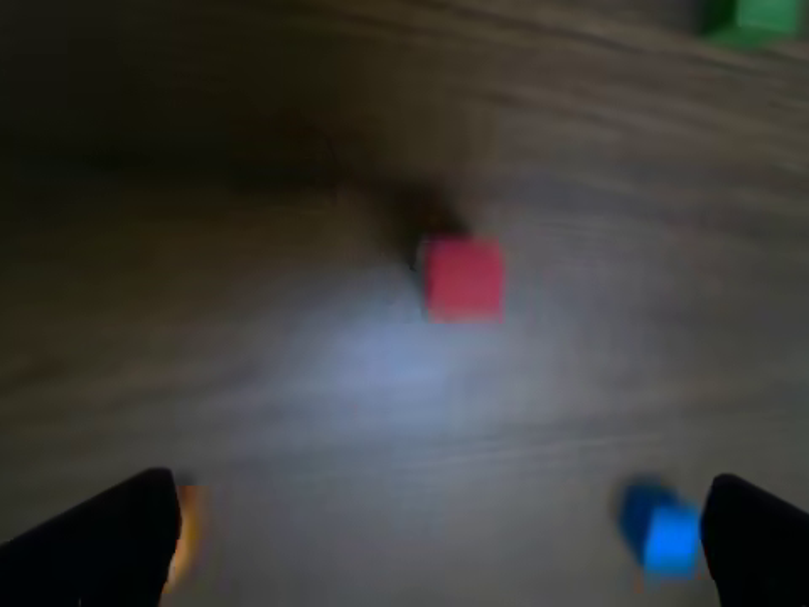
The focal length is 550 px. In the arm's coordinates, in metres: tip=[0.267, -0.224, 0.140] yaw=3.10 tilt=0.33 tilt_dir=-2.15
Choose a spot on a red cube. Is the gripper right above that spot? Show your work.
Red cube: at (462, 260)
Where the gripper would land: (381, 324)
Error right in the picture ≈ 0.026 m
Error up in the picture ≈ 0.034 m
Picture right, in the arm's axes = (cos(yaw), sin(yaw)) = (cos(3.10), sin(3.10)) = (-0.999, 0.042)
Picture up, in the arm's axes = (-sin(yaw), cos(yaw)) = (-0.042, -0.999)
Move = error right × picture right + error up × picture up = 0.026 × (-0.999, 0.042) + 0.034 × (-0.042, -0.999) = (-0.027, -0.033) m
Goal = tip + move = (0.267, -0.224) + (-0.027, -0.033) = (0.240, -0.257) m
Distance to move = √((-0.027)² + (-0.033)²) = 0.043 m
Lined up (within 0.02 m)? 0.043 ≥ 0.02, so no
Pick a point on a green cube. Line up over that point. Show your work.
Green cube: at (750, 26)
Where the gripper would land: (381, 324)
Error right in the picture ≈ 0.146 m
Error up in the picture ≈ 0.129 m
Picture right, in the arm's axes = (cos(yaw), sin(yaw)) = (cos(3.10), sin(3.10)) = (-0.999, 0.042)
Picture up, in the arm's axes = (-sin(yaw), cos(yaw)) = (-0.042, -0.999)
Move = error right × picture right + error up × picture up = 0.146 × (-0.999, 0.042) + 0.129 × (-0.042, -0.999) = (-0.151, -0.123) m
Goal = tip + move = (0.267, -0.224) + (-0.151, -0.123) = (0.116, -0.347) m
Distance to move = √((-0.151)² + (-0.123)²) = 0.195 m
Lined up already (within 0.02 m)? 0.195 ≥ 0.02, so no
